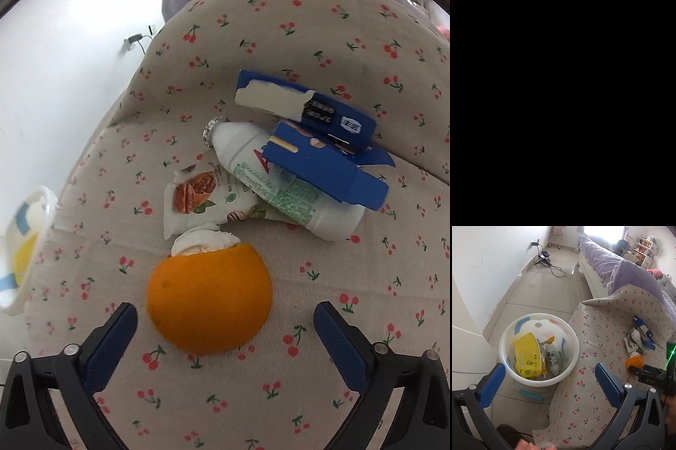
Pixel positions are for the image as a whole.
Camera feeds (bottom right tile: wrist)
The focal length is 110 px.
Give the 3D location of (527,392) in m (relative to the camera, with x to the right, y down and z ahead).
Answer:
(-0.121, 0.194, 0.323)

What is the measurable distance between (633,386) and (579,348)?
0.666 feet

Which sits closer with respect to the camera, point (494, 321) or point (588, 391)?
point (588, 391)

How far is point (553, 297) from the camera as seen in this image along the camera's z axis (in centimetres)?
80.7

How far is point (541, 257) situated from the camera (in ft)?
3.414

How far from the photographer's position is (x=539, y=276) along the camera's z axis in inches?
37.28

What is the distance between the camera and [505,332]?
0.754 feet

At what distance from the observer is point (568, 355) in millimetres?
294

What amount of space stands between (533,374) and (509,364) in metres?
0.073

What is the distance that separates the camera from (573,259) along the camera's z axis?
1591 mm

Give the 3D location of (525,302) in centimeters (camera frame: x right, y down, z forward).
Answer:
(-27.3, -26.1, 70.6)

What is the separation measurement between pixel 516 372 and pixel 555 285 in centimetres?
89.7

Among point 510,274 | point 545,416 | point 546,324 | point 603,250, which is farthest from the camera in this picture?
point 603,250

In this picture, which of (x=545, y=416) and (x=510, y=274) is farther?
(x=510, y=274)

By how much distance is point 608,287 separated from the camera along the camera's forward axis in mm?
363

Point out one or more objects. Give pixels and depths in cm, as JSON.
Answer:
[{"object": "small white bottle", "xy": [553, 358], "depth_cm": 34.6}, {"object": "yellow packet", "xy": [528, 355], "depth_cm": 25.7}]

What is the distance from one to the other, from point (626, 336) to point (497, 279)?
678 millimetres

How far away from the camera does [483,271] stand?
295 mm
